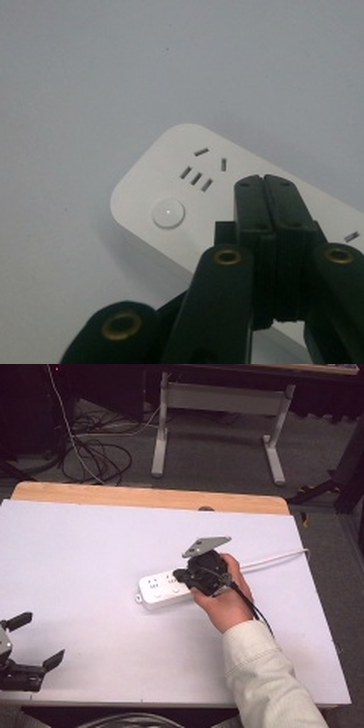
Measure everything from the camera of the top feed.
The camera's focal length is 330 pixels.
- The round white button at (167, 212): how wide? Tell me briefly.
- Maybe 1.5 centimeters.
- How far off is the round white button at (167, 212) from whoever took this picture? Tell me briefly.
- I'd say 15.1 centimeters.
